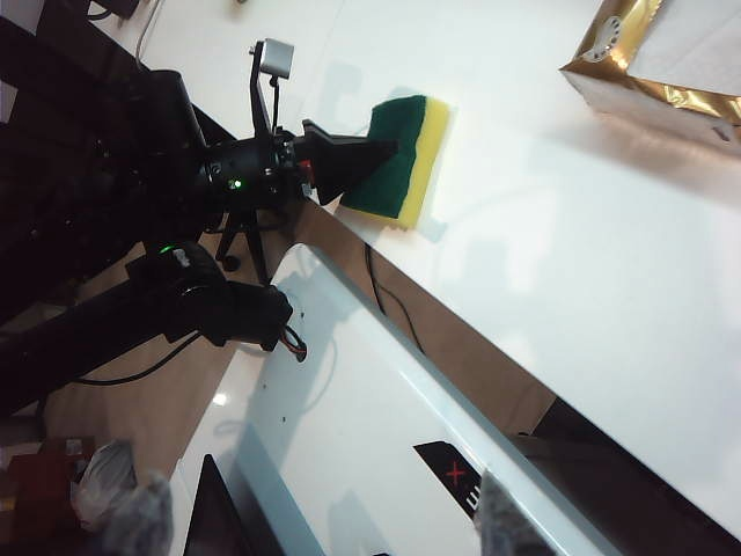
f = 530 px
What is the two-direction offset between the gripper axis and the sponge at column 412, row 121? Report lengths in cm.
right: 3.1 centimeters / down: 3.9 centimeters
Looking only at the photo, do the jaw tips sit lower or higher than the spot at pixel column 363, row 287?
lower
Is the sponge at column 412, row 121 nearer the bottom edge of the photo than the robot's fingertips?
no
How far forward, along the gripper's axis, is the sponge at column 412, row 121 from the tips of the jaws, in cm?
approx. 38.7 centimeters
